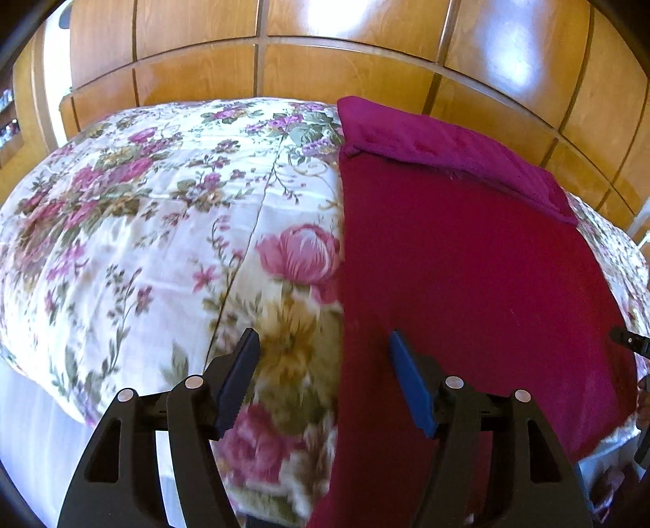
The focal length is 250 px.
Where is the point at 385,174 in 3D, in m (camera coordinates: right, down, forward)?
(0.060, -0.097, 0.232)

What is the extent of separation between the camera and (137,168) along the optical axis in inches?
8.59

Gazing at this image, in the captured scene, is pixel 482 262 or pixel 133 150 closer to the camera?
pixel 482 262

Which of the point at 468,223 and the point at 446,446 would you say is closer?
the point at 446,446

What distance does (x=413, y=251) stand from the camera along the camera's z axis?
172mm

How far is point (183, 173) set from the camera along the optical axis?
0.700 feet

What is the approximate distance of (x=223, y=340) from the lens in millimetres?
119

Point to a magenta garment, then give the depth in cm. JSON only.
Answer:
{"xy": [459, 259], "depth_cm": 17.3}

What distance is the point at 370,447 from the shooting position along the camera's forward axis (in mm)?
93

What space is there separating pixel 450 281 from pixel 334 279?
0.266 feet

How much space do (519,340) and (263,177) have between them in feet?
0.832

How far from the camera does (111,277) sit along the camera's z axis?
127mm

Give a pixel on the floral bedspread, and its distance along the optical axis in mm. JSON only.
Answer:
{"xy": [161, 227], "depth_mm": 161}

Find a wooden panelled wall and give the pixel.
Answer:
(325,52)

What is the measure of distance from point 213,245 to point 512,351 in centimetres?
21.4

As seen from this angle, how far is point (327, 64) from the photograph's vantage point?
0.398m

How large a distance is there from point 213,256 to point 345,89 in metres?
0.497

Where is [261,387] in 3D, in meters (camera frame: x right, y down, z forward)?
(-0.030, 0.055, 0.108)

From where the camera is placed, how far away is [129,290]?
0.124 metres

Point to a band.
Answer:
(438, 149)
